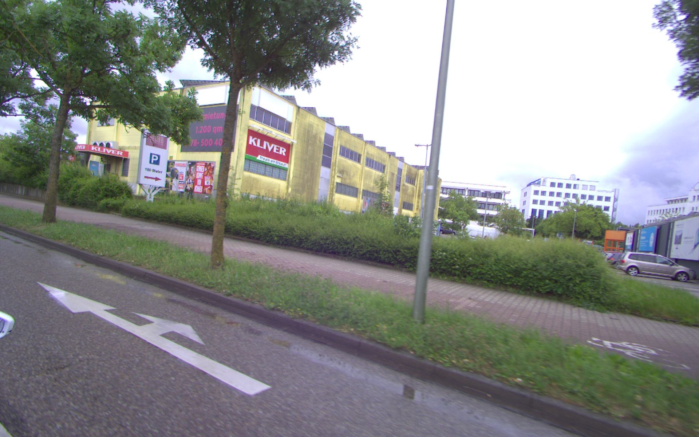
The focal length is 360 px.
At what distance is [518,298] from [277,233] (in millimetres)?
8796

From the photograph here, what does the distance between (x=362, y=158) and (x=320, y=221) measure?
35248mm

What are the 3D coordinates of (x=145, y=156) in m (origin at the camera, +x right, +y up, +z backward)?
(-11.55, 3.87, -20.17)

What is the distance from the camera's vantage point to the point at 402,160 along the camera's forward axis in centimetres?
6349

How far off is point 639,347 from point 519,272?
4.07 meters

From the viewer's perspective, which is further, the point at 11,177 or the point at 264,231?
the point at 11,177

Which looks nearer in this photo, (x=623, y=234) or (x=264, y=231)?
(x=264, y=231)

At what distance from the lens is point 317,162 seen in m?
40.2

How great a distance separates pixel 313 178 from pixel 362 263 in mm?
29026

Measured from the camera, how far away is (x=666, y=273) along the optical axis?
24924mm

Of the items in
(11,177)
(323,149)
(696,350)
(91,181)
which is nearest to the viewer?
(696,350)

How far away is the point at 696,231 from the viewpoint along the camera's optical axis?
89.7 ft

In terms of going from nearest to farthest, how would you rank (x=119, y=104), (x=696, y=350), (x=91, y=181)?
(x=696, y=350), (x=119, y=104), (x=91, y=181)

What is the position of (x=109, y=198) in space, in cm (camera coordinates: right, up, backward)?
(-1502, 180, -2230)

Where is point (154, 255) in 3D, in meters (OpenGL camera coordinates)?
(-4.62, -0.62, -8.45)

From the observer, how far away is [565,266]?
30.6 feet

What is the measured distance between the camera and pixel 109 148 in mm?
39351

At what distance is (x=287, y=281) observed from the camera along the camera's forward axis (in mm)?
6553

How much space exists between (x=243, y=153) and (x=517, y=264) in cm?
2601

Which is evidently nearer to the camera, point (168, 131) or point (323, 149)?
point (168, 131)

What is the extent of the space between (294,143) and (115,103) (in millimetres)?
24747

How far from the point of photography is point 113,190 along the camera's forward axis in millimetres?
22405

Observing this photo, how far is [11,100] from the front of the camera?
16.3m
